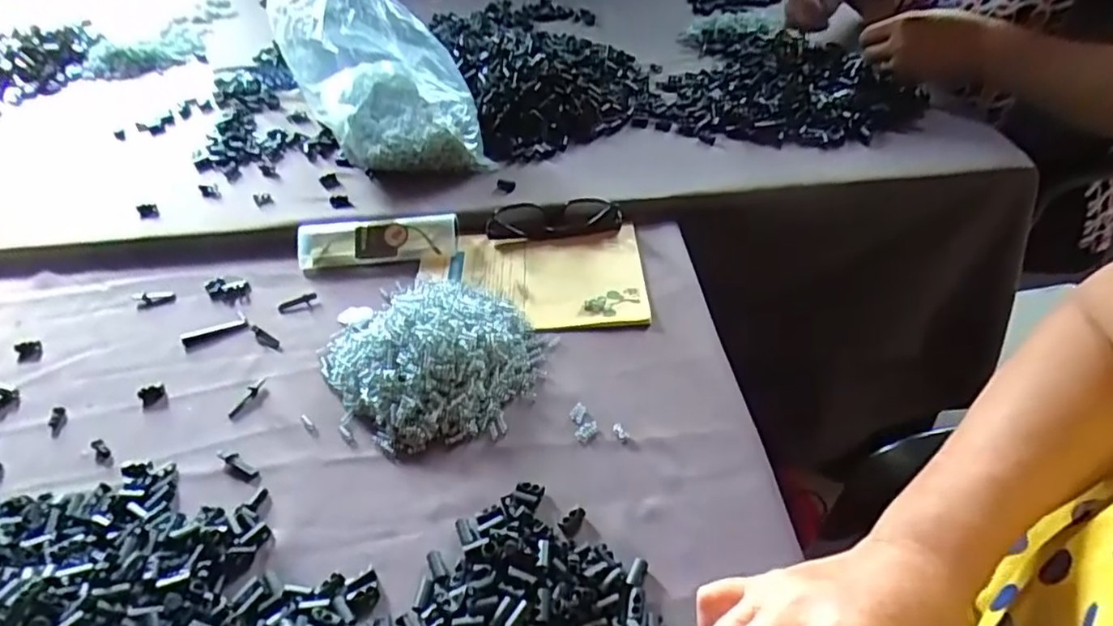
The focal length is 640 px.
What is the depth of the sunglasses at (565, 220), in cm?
62.4
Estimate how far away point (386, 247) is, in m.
0.61
